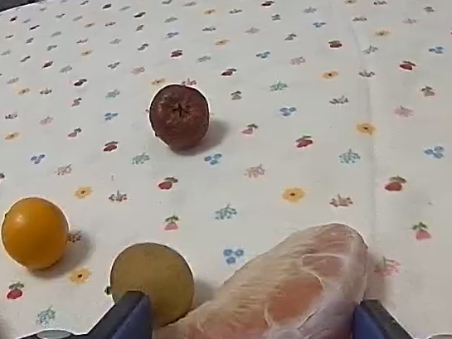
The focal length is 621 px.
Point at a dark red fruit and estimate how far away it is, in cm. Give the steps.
Pixel: (181, 114)
Edges: (156, 92), (204, 140)
Size in the image = √((204 − 156)² + (140 − 92)²) = 68 px
Actual size ≈ 2.8 cm
Depth = focal length × actual size / size in the image = 621 × 2.8 / 68 = 25.6 cm
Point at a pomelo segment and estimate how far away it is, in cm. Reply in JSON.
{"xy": [258, 334], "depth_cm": 12.9}
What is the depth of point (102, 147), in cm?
27.0
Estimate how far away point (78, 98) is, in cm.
31.4
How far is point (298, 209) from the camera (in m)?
0.212
